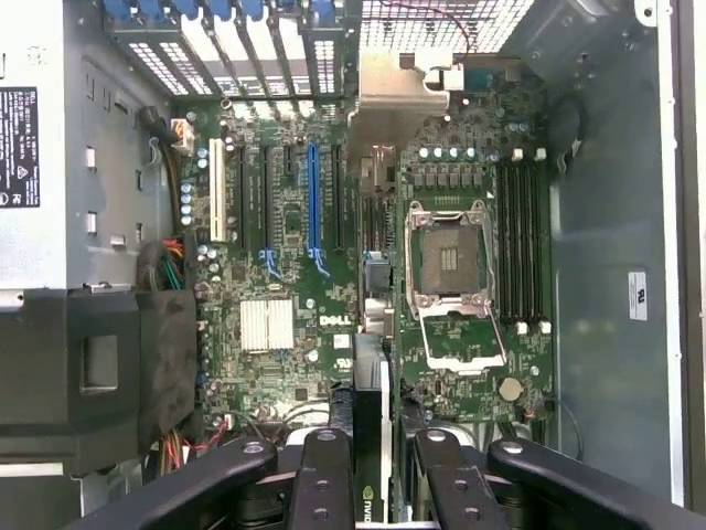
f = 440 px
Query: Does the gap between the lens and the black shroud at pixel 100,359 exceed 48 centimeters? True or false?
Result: false
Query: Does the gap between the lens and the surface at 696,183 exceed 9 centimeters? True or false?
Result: true
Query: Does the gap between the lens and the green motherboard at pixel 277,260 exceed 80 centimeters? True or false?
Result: false
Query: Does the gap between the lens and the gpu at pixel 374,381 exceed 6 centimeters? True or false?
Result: true
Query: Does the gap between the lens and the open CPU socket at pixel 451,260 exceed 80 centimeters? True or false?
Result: false
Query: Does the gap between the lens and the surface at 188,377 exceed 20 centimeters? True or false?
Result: true
